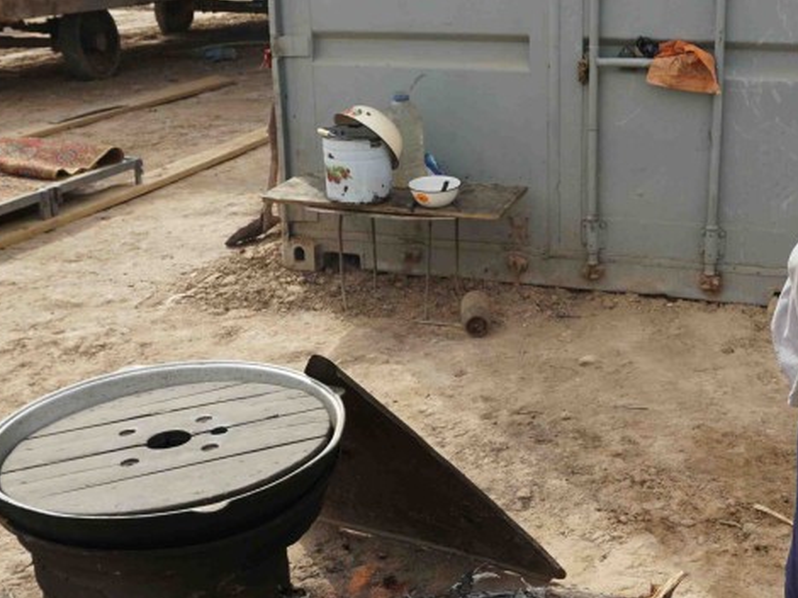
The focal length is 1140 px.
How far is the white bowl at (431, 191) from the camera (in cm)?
501.2
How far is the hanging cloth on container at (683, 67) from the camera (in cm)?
497.7
